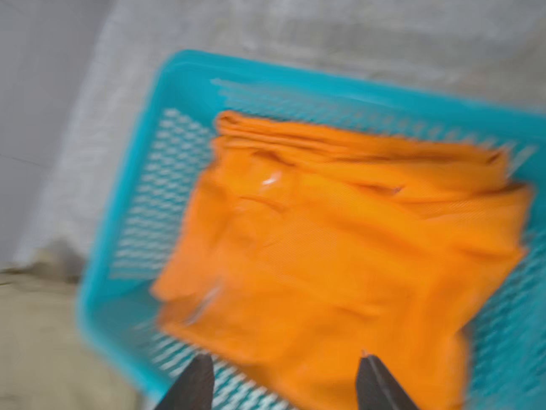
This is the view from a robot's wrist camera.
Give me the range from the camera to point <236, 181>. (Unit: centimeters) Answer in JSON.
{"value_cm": 29.5}
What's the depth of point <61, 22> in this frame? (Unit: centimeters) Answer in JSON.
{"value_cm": 51.1}
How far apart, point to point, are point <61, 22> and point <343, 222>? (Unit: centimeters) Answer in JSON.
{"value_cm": 59.4}
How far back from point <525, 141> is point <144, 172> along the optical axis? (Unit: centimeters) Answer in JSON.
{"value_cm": 13.4}
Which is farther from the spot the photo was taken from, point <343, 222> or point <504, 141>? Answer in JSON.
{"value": "point <343, 222>"}
